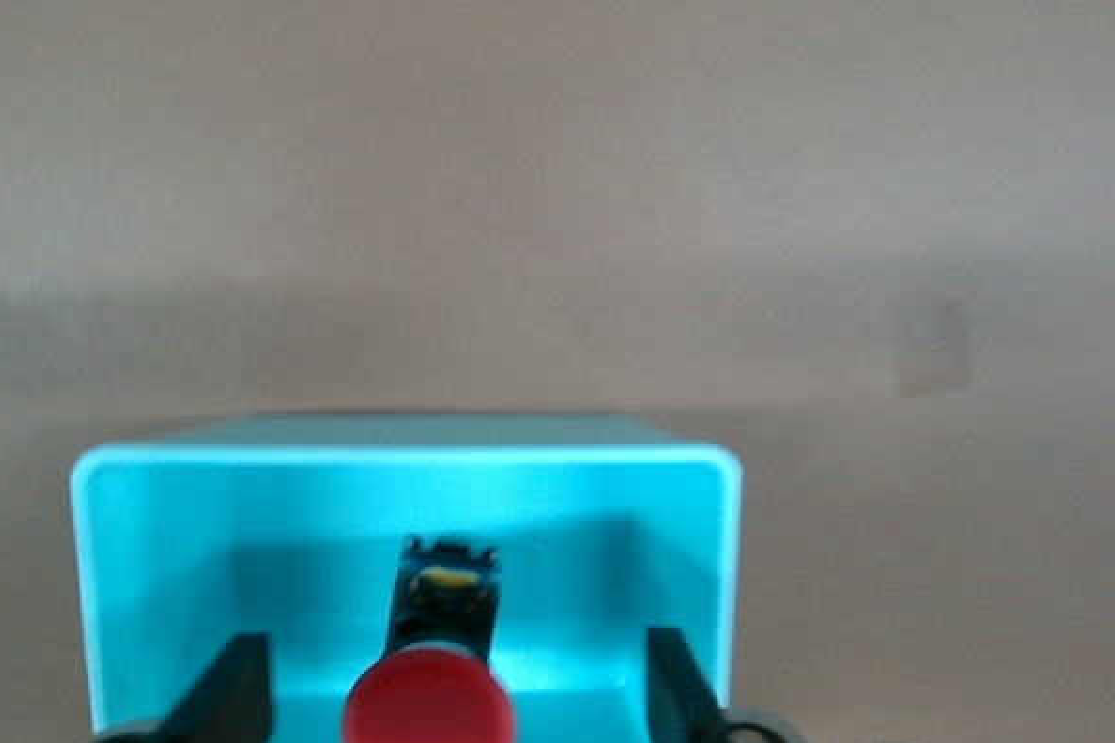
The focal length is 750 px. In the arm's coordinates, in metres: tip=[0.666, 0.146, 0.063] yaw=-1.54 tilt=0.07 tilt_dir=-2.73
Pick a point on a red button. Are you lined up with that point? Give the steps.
Red button: pixel (430, 736)
Where the gripper would land: (461, 656)
Gap right in the image ≈ -0.006 m
Gap up in the image ≈ -0.014 m
Image right, in the arm's axes = (cos(yaw), sin(yaw)) = (cos(-1.54), sin(-1.54)) = (0.031, -1.000)
Image up, in the arm's axes = (-sin(yaw), cos(yaw)) = (1.000, 0.031)
Move = gap right * image right + gap up * image up = -0.006 * (0.031, -1.000) + (-0.014) * (1.000, 0.031) = (-0.014, 0.006) m
Target = tip + move = (0.666, 0.146) + (-0.014, 0.006) = (0.652, 0.152) m
Distance to move = sqrt((-0.014)^2 + 0.006^2) = 0.015 m
Lined up (within 0.02 m)? 0.015 < 0.02, so yes
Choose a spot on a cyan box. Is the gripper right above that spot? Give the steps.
Cyan box: pixel (407, 454)
Where the gripper would land: (461, 656)
Gap right in the image ≈ -0.011 m
Gap up in the image ≈ 0.043 m
Image right, in the arm's axes = (cos(yaw), sin(yaw)) = (cos(-1.54), sin(-1.54)) = (0.031, -1.000)
Image up, in the arm's axes = (-sin(yaw), cos(yaw)) = (1.000, 0.031)
Move = gap right * image right + gap up * image up = -0.011 * (0.031, -1.000) + 0.043 * (1.000, 0.031) = (0.043, 0.012) m
Target = tip + move = (0.666, 0.146) + (0.043, 0.012) = (0.709, 0.158) m
Distance to move = sqrt(0.043^2 + 0.012^2) = 0.045 m
Lined up (within 0.02 m)? 0.045 >= 0.02, so no
